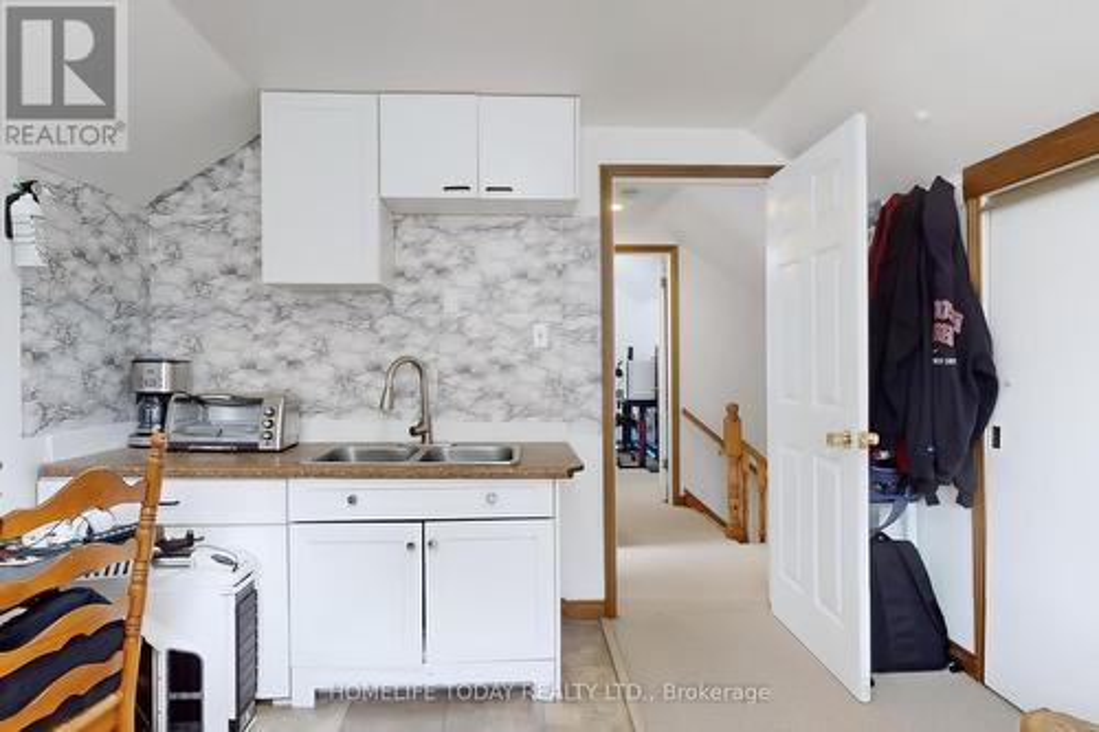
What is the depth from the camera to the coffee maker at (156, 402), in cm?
267.8
